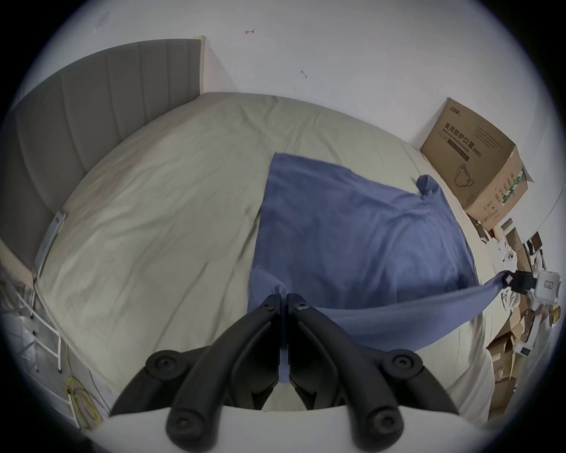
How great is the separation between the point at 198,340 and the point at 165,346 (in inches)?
1.65

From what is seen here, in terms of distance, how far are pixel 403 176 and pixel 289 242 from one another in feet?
1.593

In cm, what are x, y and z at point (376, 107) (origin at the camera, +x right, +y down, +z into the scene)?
(56.3, -72.2, 73.5)

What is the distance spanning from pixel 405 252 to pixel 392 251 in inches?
1.56

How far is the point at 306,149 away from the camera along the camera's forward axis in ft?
1.274

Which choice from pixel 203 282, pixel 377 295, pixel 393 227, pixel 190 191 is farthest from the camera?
pixel 393 227

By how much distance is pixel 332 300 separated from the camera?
185mm

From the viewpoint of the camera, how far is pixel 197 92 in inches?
25.84

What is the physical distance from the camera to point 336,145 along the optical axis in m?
0.444

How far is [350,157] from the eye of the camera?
0.420 meters

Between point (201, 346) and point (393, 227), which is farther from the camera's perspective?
point (393, 227)

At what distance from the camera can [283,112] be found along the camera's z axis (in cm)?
56.3

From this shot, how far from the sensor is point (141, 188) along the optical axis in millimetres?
233

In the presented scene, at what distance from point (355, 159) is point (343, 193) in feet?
0.661

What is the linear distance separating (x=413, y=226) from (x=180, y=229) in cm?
44.6

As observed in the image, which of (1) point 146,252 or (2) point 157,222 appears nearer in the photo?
(1) point 146,252

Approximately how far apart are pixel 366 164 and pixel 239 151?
0.342 metres

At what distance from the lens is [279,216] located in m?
0.243

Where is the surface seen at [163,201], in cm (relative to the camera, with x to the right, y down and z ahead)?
(-19.4, -4.1, 22.6)

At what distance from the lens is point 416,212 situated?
333 millimetres

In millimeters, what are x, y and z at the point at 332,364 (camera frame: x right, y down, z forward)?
(19, 52, 48)

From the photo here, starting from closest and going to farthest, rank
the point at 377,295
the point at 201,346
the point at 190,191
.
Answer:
the point at 201,346 < the point at 377,295 < the point at 190,191

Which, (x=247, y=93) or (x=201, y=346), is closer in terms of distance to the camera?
(x=201, y=346)
